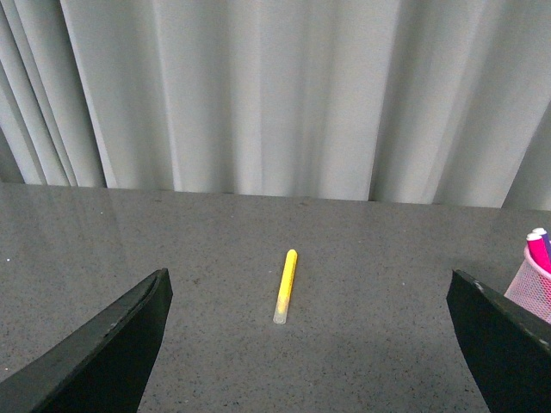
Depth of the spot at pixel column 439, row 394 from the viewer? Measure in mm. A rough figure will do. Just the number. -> 346
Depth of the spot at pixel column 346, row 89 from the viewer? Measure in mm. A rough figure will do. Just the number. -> 568
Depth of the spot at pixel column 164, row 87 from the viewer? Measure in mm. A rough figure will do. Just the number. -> 574
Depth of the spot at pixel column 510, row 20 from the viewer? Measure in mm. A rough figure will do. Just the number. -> 527
